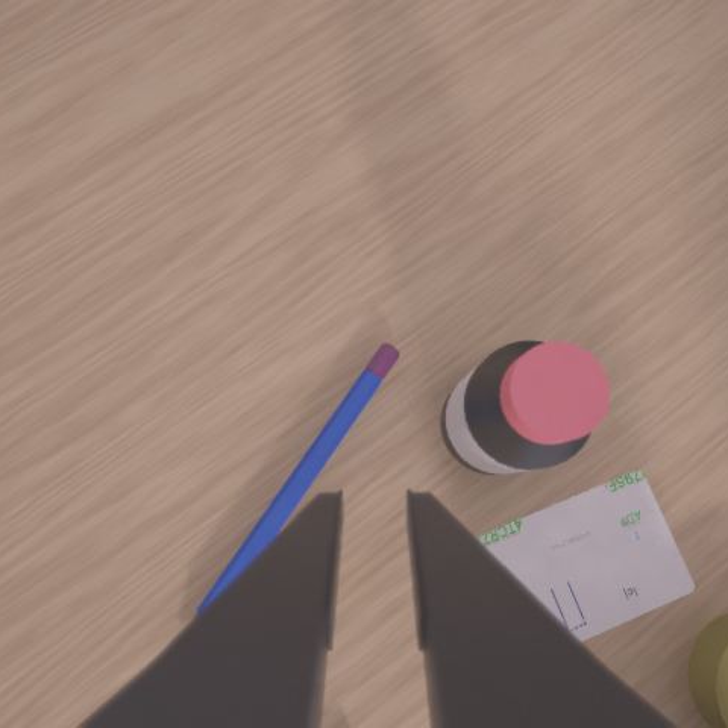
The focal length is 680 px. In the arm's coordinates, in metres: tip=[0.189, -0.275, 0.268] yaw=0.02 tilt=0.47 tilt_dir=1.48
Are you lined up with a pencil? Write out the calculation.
Pencil: at (308, 467)
Spot straight below the gripper: (351, 500)
Error right in the picture ~ -0.017 m
Error up in the picture ~ 0.012 m
Picture right, in the arm's axes = (cos(yaw), sin(yaw)) = (cos(0.02), sin(0.02)) = (1.000, 0.020)
Picture up, in the arm's axes = (-sin(yaw), cos(yaw)) = (-0.020, 1.000)
Move = error right * picture right + error up * picture up = -0.017 * (1.000, 0.020) + 0.012 * (-0.020, 1.000) = (-0.017, 0.012) m
Goal = tip + move = (0.189, -0.275) + (-0.017, 0.012) = (0.172, -0.263) m
Distance to move = sqrt((-0.017)**2 + 0.012**2) = 0.021 m
Lined up (within 0.02 m)? 0.021 >= 0.02, so no
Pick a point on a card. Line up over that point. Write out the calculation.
Card: at (596, 555)
Spot straight below the gripper: (351, 500)
Error right in the picture ~ 0.104 m
Error up in the picture ~ -0.023 m
Picture right, in the arm's axes = (cos(yaw), sin(yaw)) = (cos(0.02), sin(0.02)) = (1.000, 0.020)
Picture up, in the arm's axes = (-sin(yaw), cos(yaw)) = (-0.020, 1.000)
Move = error right * picture right + error up * picture up = 0.104 * (1.000, 0.020) + (-0.023) * (-0.020, 1.000) = (0.104, -0.021) m
Goal = tip + move = (0.189, -0.275) + (0.104, -0.021) = (0.293, -0.296) m
Distance to move = sqrt(0.104**2 + (-0.021)**2) = 0.106 m
Already lined up (within 0.02 m)? 0.106 >= 0.02, so no
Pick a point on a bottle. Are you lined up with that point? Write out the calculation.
Bottle: at (525, 408)
Spot straight below the gripper: (351, 500)
Error right in the picture ~ 0.050 m
Error up in the picture ~ 0.026 m
Picture right, in the arm's axes = (cos(yaw), sin(yaw)) = (cos(0.02), sin(0.02)) = (1.000, 0.020)
Picture up, in the arm's axes = (-sin(yaw), cos(yaw)) = (-0.020, 1.000)
Move = error right * picture right + error up * picture up = 0.050 * (1.000, 0.020) + 0.026 * (-0.020, 1.000) = (0.049, 0.027) m
Goal = tip + move = (0.189, -0.275) + (0.049, 0.027) = (0.238, -0.248) m
Distance to move = sqrt(0.049**2 + 0.027**2) = 0.056 m
Lined up (within 0.02 m)? 0.056 >= 0.02, so no
